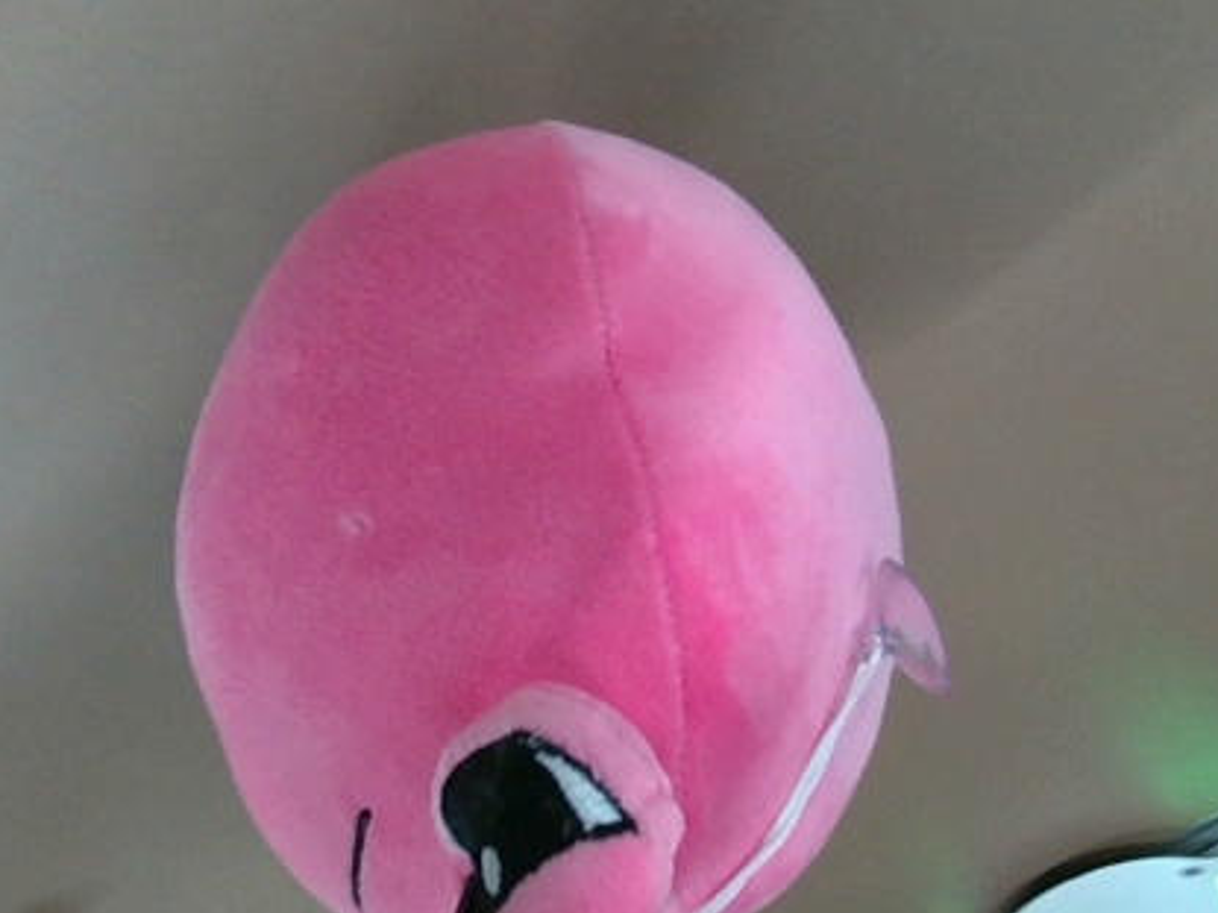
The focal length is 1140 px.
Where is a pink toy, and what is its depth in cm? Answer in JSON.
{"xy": [547, 600], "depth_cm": 15.9}
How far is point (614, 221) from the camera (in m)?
0.177
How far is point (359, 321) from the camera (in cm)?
17.4
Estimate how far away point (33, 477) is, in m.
0.413
